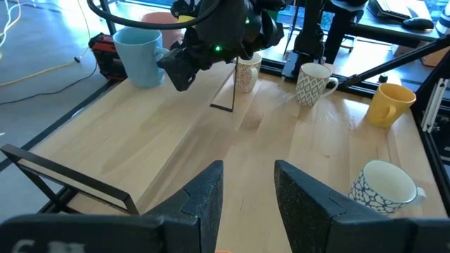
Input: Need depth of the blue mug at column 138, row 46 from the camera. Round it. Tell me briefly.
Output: 40 cm, roughly.
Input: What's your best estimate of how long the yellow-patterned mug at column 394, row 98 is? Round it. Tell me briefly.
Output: Looks like 12 cm.
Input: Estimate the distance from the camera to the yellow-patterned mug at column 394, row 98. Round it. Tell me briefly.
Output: About 62 cm from the camera.
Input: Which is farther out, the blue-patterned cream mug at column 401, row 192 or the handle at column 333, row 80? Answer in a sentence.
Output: I'd go with the handle.
